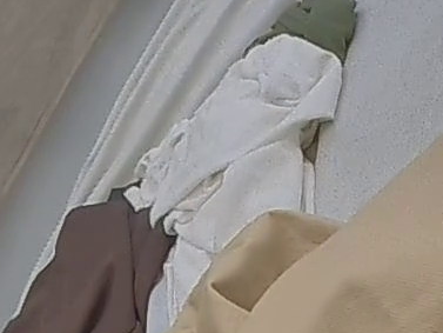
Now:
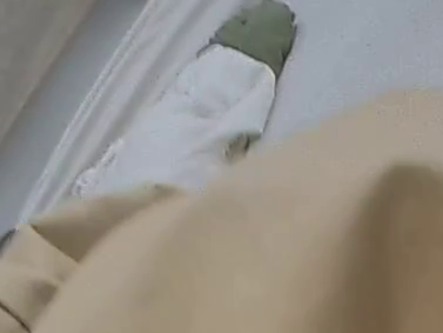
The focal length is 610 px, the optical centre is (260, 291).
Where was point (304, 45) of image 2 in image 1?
[367, 33]
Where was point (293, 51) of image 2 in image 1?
[355, 38]
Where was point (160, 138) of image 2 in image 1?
[234, 123]
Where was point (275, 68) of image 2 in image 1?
[340, 56]
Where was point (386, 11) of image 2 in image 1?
out of view
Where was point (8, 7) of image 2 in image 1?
out of view
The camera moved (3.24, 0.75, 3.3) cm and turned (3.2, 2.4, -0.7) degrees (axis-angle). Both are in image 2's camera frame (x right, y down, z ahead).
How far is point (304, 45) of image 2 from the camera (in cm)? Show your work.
Same point in image 1: (367, 33)
Lens distortion: too large to triangulate
Depth by eye ≈ 41.7 cm
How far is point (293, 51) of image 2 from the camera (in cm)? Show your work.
Same point in image 1: (355, 38)
Lens distortion: too large to triangulate
Depth by eye ≈ 43.0 cm
